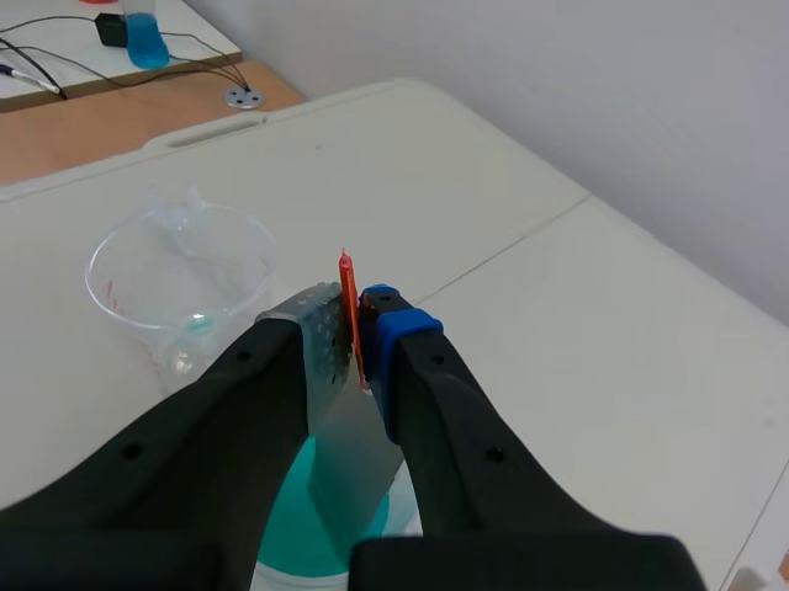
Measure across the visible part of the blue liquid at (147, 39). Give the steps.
True size ≈ 5.7 cm
Opposite edges: (128, 41), (161, 39)
Size in the image = √((161 − 128)² + (41 − 39)²) = 33 px
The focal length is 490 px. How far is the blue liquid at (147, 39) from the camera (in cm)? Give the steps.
Depth = focal length × true size / size in the image = 490 × 5.7 / 33 = 84.6 cm
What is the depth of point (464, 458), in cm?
6.5
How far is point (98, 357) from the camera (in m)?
0.30
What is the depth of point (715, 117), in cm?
45.7
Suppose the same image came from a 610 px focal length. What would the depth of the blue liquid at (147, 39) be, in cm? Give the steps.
Depth = focal length × true size / size in the image = 610 × 5.7 / 33 = 105.4 cm
